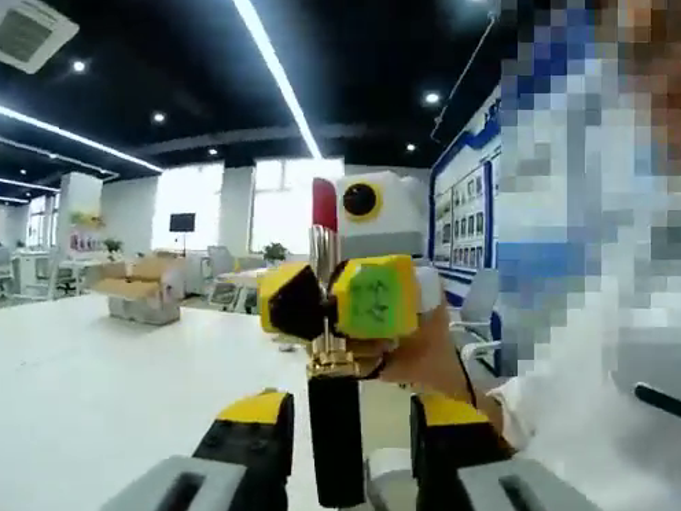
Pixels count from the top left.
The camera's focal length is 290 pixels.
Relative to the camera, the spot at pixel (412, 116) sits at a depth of 3.74 m.
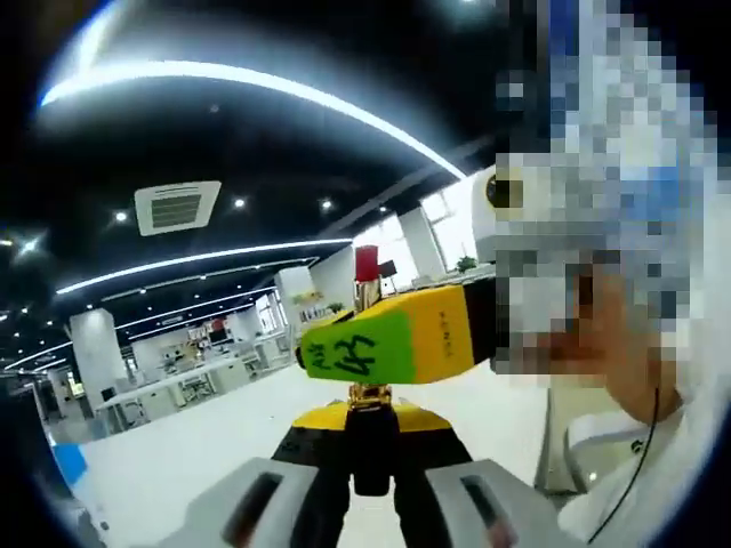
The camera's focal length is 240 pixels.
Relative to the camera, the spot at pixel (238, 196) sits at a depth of 2.85 m.
